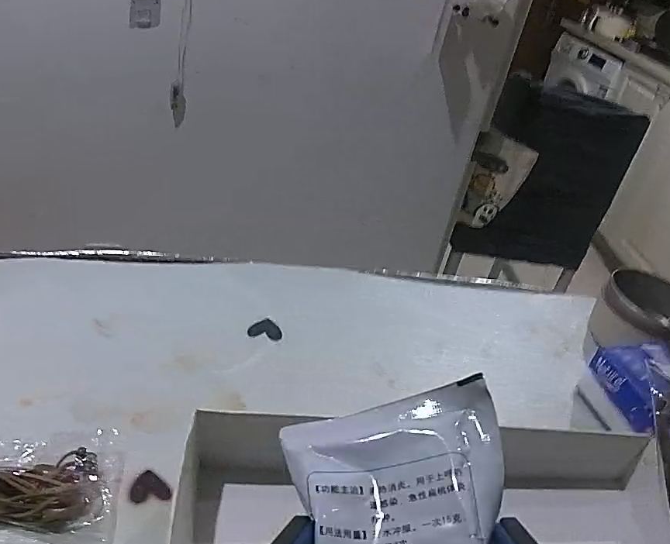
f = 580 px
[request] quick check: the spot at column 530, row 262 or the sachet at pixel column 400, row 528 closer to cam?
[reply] sachet at pixel column 400, row 528
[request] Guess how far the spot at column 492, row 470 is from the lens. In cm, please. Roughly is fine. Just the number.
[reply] 14
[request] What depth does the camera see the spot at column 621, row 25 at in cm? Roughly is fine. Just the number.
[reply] 245
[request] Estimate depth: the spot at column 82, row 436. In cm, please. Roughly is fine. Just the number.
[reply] 35
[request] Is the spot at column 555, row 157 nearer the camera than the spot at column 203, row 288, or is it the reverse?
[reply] spot at column 203, row 288
